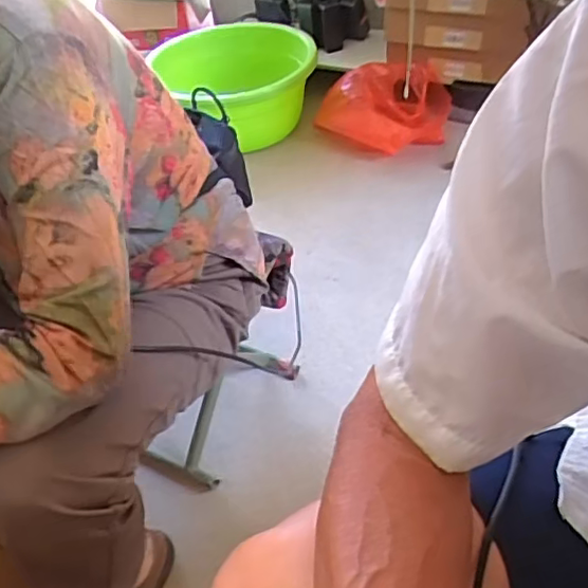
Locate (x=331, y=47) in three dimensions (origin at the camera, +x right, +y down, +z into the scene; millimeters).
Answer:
(101, -667, 1701)

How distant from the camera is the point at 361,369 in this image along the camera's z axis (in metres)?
1.082

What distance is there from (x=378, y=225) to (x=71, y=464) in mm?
941

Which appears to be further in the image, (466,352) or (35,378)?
(35,378)

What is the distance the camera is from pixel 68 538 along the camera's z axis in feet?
1.696

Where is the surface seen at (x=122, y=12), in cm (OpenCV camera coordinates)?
(-52.5, -86.1, 192.5)

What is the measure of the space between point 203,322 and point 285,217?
70.8cm

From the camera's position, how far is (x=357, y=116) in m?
1.480

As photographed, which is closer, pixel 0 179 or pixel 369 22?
pixel 0 179

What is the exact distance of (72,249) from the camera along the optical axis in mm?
478

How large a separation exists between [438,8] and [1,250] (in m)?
1.132

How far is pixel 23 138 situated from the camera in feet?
1.507

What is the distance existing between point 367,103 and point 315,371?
0.704 m

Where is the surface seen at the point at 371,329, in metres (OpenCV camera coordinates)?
(0.140, 0.064, 1.138)

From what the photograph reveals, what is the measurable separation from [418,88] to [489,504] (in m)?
1.273

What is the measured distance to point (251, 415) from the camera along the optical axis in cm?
105.7

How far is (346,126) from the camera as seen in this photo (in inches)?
58.02

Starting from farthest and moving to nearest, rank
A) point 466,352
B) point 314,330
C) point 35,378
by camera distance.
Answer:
1. point 314,330
2. point 35,378
3. point 466,352

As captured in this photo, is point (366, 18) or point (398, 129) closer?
point (398, 129)

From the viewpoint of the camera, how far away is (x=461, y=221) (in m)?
0.292

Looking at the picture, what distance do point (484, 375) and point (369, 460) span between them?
8.5cm

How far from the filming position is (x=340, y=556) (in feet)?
1.017

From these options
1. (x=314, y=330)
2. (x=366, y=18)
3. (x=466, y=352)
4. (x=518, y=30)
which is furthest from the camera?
(x=366, y=18)
